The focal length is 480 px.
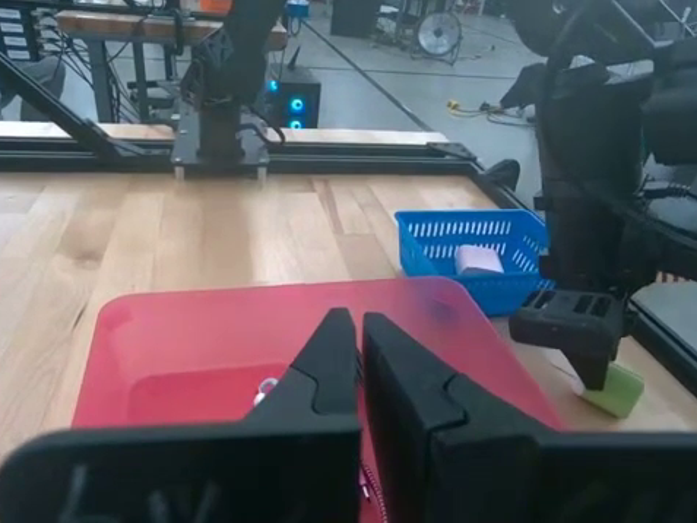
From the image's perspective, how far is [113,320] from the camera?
0.299m

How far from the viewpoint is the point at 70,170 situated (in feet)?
1.926

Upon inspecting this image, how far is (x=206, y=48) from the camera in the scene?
55.9 centimetres

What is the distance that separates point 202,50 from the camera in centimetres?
56.5

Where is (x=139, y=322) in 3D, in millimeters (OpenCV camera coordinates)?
(-141, 41, 314)

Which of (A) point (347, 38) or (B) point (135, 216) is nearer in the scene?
(B) point (135, 216)

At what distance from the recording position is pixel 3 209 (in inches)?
19.54

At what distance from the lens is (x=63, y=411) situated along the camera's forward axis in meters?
0.303

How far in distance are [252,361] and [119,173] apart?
38.4 centimetres

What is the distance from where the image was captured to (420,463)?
0.221 ft

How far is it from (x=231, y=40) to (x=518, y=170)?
0.433 meters

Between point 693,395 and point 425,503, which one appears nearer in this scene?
point 425,503

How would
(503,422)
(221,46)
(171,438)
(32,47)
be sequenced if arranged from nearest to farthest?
(171,438) < (503,422) < (221,46) < (32,47)

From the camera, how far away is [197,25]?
1599 mm

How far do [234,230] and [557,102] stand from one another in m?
0.348

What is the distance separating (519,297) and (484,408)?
392 millimetres

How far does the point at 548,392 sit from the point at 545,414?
11.4cm

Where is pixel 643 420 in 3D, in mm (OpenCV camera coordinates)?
(221, 119, 363)

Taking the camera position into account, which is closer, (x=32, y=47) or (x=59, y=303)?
(x=59, y=303)

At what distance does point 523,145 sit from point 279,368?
10.620 ft

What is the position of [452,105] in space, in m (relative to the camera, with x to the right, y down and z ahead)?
(0.808, -1.219, 3.743)

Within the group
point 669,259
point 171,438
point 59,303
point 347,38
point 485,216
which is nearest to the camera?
point 171,438

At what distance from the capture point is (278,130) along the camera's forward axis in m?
0.698
